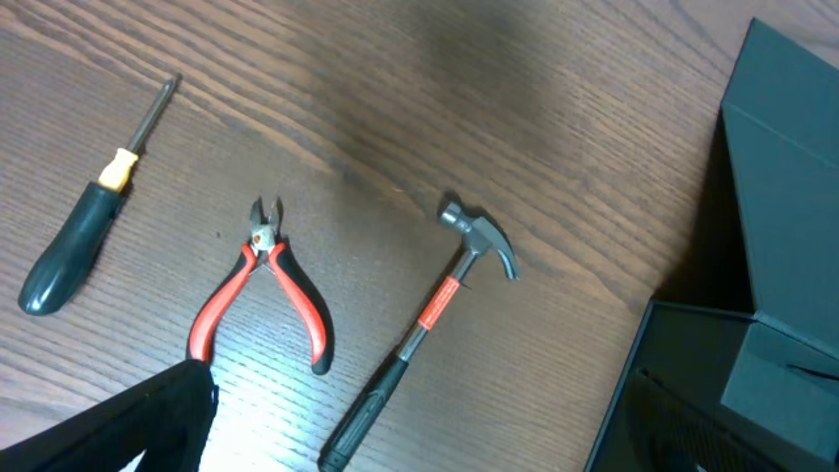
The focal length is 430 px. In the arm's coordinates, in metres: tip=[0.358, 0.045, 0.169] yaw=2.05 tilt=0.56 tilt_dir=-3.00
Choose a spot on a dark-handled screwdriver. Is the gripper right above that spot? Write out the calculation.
Dark-handled screwdriver: pixel (62, 266)
Spot straight below the gripper: (363, 308)
Gap right in the image ≈ -0.162 m
Gap up in the image ≈ 0.024 m
Image right, in the arm's axes = (cos(yaw), sin(yaw)) = (cos(2.05), sin(2.05)) = (-0.461, 0.887)
Image up, in the arm's axes = (-sin(yaw), cos(yaw)) = (-0.887, -0.461)
Move = gap right * image right + gap up * image up = -0.162 * (-0.461, 0.887) + 0.024 * (-0.887, -0.461) = (0.053, -0.155) m
Goal = tip + move = (0.358, 0.045) + (0.053, -0.155) = (0.411, -0.110) m
Length of the move = sqrt(0.053^2 + (-0.155)^2) = 0.164 m
Lined up (within 0.02 m)? 0.164 >= 0.02, so no
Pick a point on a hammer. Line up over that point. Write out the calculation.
Hammer: pixel (485, 237)
Spot straight below the gripper: (363, 308)
Gap right in the image ≈ 0.077 m
Gap up in the image ≈ 0.046 m
Image right, in the arm's axes = (cos(yaw), sin(yaw)) = (cos(2.05), sin(2.05)) = (-0.461, 0.887)
Image up, in the arm's axes = (-sin(yaw), cos(yaw)) = (-0.887, -0.461)
Move = gap right * image right + gap up * image up = 0.077 * (-0.461, 0.887) + 0.046 * (-0.887, -0.461) = (-0.076, 0.047) m
Goal = tip + move = (0.358, 0.045) + (-0.076, 0.047) = (0.282, 0.092) m
Length of the move = sqrt((-0.076)^2 + 0.047^2) = 0.089 m
Lined up already (within 0.02 m)? 0.089 >= 0.02, so no
